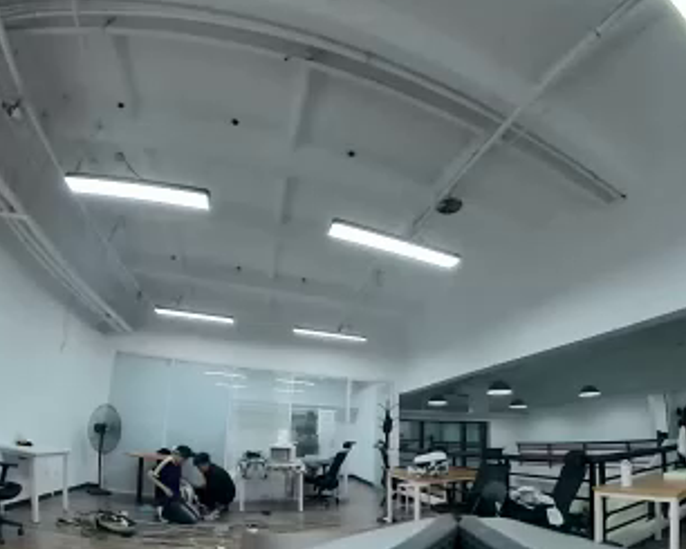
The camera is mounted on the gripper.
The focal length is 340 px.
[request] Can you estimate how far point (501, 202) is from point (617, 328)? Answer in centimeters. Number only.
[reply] 165.9
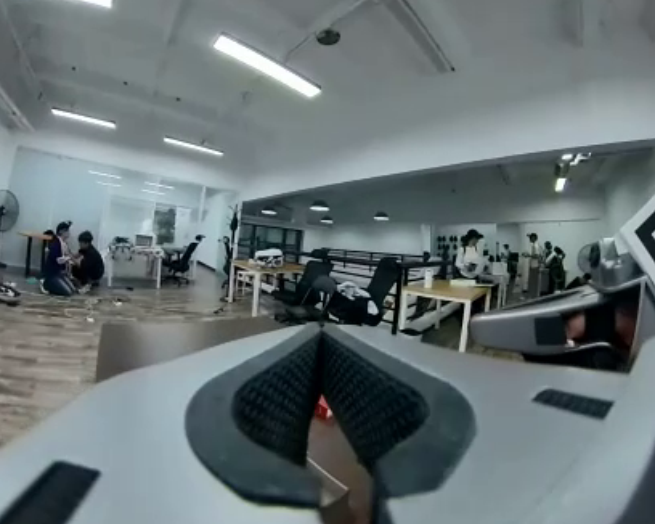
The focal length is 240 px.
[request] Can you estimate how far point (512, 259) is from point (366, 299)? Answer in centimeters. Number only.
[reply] 458.6
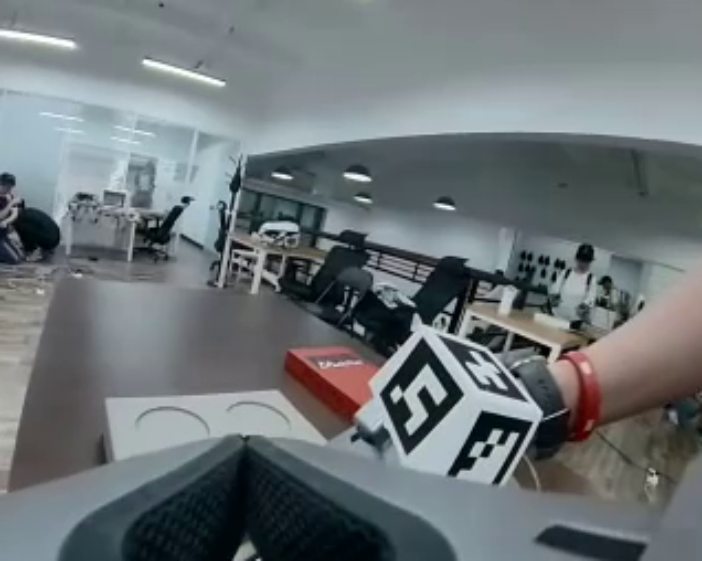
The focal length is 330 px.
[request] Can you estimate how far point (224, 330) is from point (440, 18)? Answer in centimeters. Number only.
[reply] 355.5
